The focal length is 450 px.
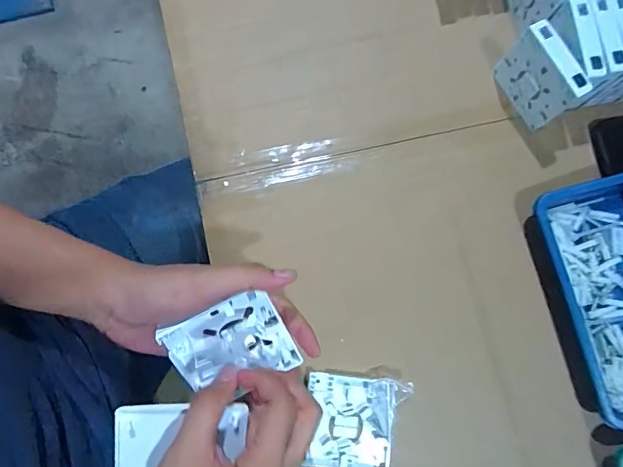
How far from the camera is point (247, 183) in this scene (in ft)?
1.61

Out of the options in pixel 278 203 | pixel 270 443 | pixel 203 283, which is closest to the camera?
pixel 270 443

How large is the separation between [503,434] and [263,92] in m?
0.47

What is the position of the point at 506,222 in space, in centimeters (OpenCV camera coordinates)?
(21.7, -1.3, 49.6)

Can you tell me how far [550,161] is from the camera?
50.3 cm

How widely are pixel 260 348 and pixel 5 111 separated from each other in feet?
4.30

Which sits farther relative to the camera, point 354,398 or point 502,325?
point 502,325

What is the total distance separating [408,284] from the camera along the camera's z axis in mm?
516

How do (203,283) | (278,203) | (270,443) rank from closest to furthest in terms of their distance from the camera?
(270,443), (203,283), (278,203)

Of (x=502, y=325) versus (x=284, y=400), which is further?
(x=502, y=325)

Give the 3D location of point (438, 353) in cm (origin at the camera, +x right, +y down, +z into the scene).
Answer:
(14.7, 13.9, 51.5)

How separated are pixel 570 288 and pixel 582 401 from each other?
11.5cm

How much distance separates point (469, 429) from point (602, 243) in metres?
0.25

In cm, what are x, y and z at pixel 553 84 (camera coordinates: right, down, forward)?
(24.5, -15.1, 45.1)

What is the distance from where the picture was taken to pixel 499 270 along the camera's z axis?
0.50 m

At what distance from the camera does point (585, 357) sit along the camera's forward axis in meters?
0.46

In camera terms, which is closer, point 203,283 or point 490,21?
point 203,283

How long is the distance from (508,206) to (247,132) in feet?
0.99

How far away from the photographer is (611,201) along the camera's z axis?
47.3 centimetres

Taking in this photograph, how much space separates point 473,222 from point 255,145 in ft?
0.85

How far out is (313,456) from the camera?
0.43 metres

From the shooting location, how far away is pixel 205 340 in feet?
1.13

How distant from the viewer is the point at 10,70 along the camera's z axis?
1.27 meters
